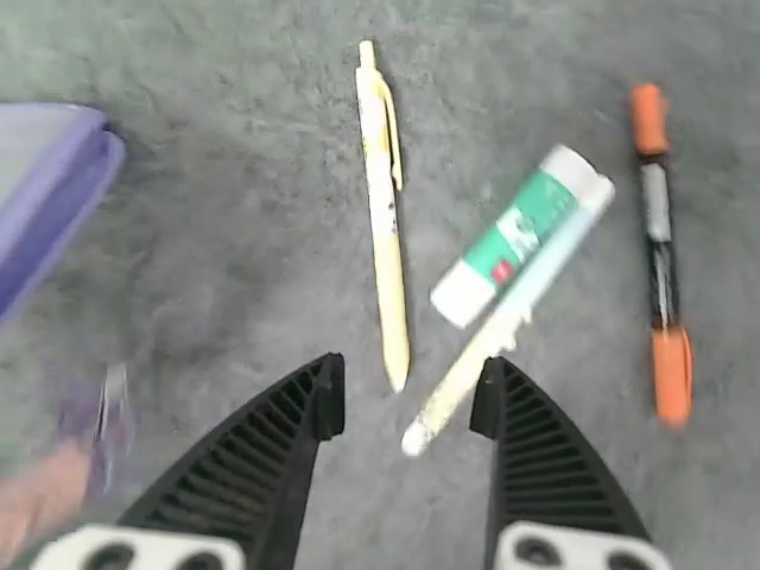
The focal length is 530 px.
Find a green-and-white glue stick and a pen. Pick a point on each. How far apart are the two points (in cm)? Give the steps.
Green-and-white glue stick: at (550, 195), depth ≈ 21.5 cm
Pen: at (375, 103), depth ≈ 22.2 cm
Gap in the image plane ≈ 8.0 cm
Depth gap = 22.2 - 21.5 = 0.7 cm
Distance = sqrt(gap in the image plane^2 + depth gap^2) = sqrt(8.0^2 + 0.7^2) = 8.0 cm
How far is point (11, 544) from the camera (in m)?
0.26
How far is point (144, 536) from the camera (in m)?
0.07
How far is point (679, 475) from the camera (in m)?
0.25
